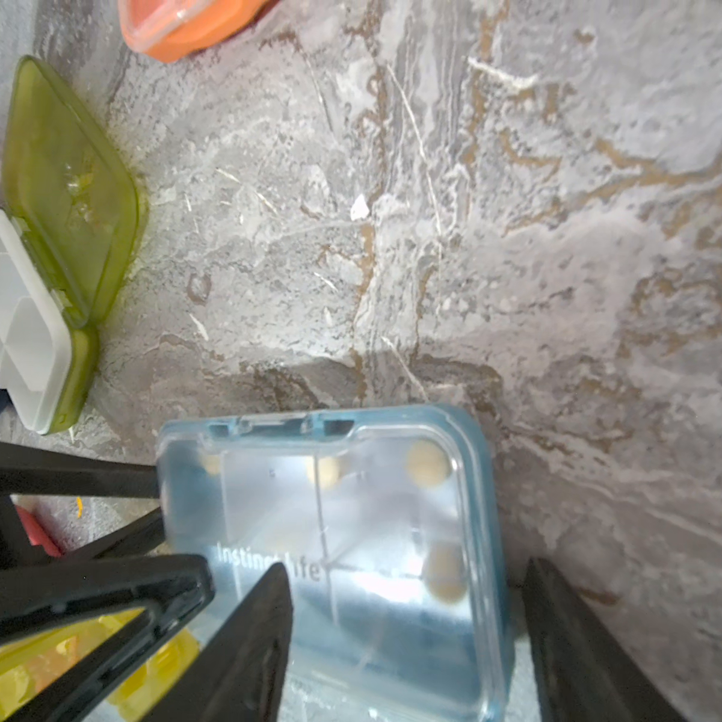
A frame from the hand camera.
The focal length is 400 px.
Q: Would sliding the blue-grey pillbox at x=333, y=538 a little leftward in the image bring it nearer to the lime-green pillbox at x=65, y=206?
A: yes
Q: If the camera were rotated 180 degrees about its viewing axis, would the lime-green pillbox at x=65, y=206 appear to the right of the gripper?
A: yes
Q: With a depth crop keeping only points closer than some threshold, which of the lime-green pillbox at x=65, y=206 or the blue-grey pillbox at x=333, y=538 could be kept while the other is removed?
A: the blue-grey pillbox
Q: Under the rule 'ignore the blue-grey pillbox at x=333, y=538 unless it is the farther of it and the lime-green pillbox at x=65, y=206 from the lens', is the blue-grey pillbox at x=333, y=538 ignored?
A: yes
